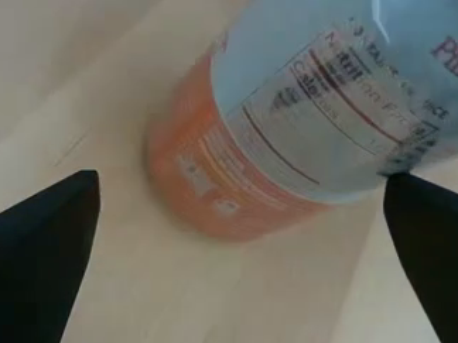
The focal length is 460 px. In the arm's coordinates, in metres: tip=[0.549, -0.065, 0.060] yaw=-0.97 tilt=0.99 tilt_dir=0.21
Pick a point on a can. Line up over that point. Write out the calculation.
Can: at (363, 62)
Where the gripper would land: (140, 244)
Error right in the image ~ 0.005 m
Error up in the image ~ 0.017 m
Image right, in the arm's axes = (cos(yaw), sin(yaw)) = (cos(-0.97), sin(-0.97)) = (0.565, -0.825)
Image up, in the arm's axes = (-sin(yaw), cos(yaw)) = (0.825, 0.565)
Move = error right * image right + error up * image up = 0.005 * (0.565, -0.825) + 0.017 * (0.825, 0.565) = (0.017, 0.005) m
Target = tip + move = (0.549, -0.065) + (0.017, 0.005) = (0.566, -0.060) m
Length of the move = sqrt(0.017**2 + 0.005**2) = 0.018 m
Lined up before the move (within 0.02 m)? 0.018 < 0.02, so yes
